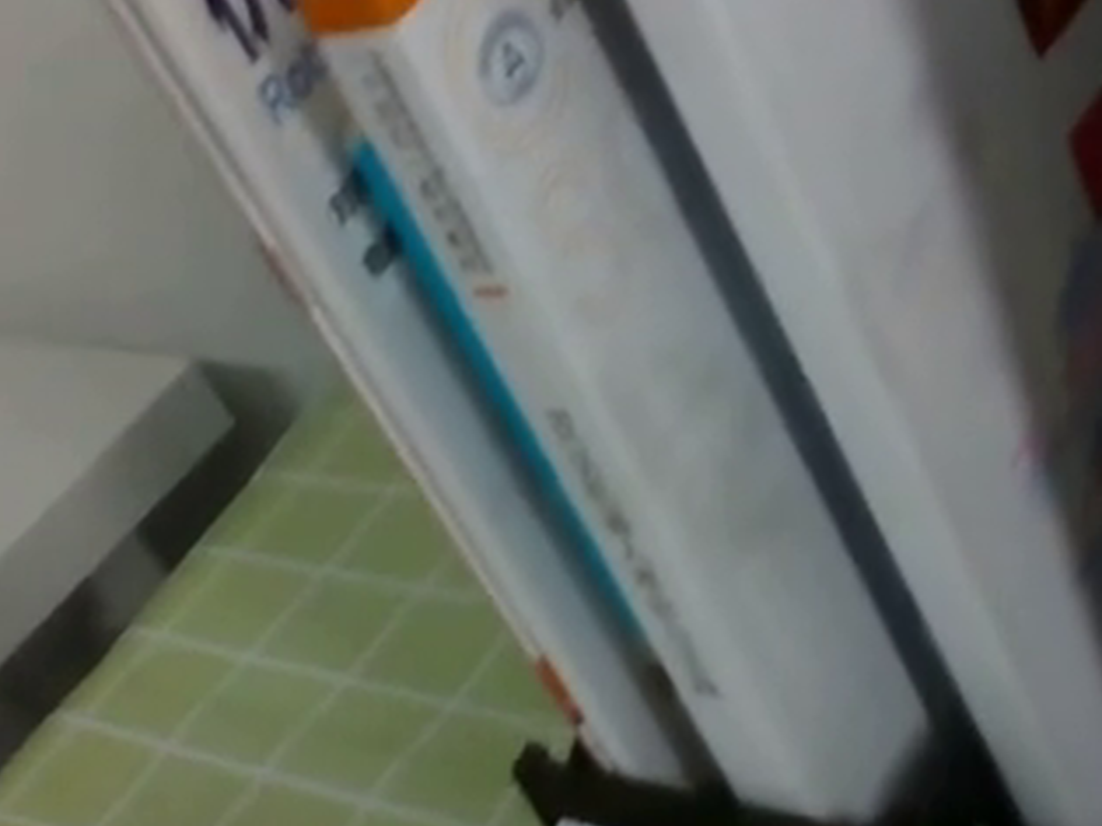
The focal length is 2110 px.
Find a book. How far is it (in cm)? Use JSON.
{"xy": [463, 5], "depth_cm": 29.2}
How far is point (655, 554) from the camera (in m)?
0.339
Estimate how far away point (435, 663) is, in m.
0.607
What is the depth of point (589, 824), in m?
0.414
